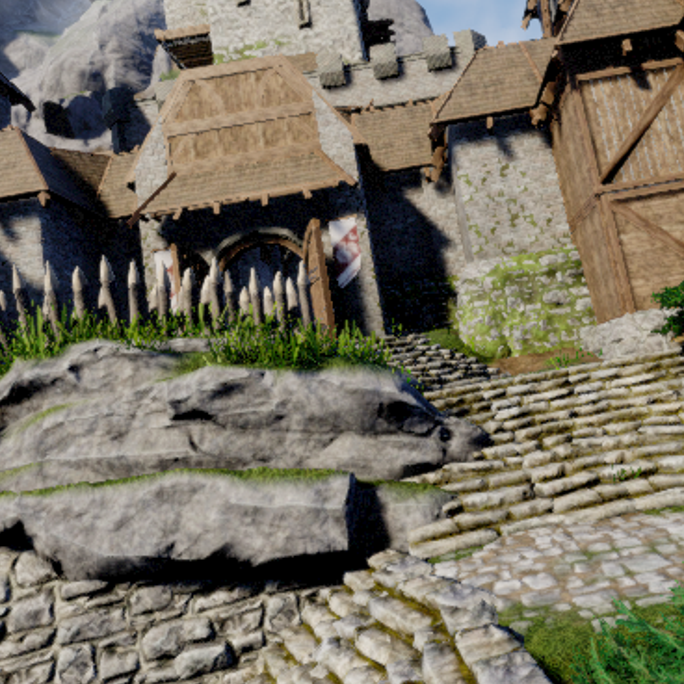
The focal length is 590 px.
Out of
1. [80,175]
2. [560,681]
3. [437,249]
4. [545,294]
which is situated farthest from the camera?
[80,175]

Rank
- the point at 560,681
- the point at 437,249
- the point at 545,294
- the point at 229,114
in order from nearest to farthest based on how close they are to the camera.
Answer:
the point at 560,681, the point at 545,294, the point at 229,114, the point at 437,249

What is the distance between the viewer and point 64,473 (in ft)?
29.5

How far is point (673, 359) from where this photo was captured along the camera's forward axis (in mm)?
10349

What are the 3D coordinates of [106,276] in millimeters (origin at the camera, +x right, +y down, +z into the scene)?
(-4307, -1301, 11973)

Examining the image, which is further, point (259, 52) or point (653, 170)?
point (259, 52)

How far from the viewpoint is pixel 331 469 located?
839cm

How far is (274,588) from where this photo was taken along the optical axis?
8557mm

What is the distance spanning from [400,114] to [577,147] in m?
9.03

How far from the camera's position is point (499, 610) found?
5.50m

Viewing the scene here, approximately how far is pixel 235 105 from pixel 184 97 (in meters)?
1.50

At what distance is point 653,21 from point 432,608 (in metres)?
13.9

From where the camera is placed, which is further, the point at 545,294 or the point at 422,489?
the point at 545,294

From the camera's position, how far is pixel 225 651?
27.7 ft

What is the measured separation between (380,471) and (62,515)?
163 inches

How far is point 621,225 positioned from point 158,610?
37.9 ft

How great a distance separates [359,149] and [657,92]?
27.5ft

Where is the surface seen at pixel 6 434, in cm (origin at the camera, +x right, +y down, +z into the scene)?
(-466, 125, 947)

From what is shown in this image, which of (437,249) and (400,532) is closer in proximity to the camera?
(400,532)

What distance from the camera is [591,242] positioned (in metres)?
14.2

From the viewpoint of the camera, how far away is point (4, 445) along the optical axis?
9.32 metres

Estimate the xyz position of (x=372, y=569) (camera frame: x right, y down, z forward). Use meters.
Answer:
(0.47, 3.00, 8.20)

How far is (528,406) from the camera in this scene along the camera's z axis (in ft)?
34.0
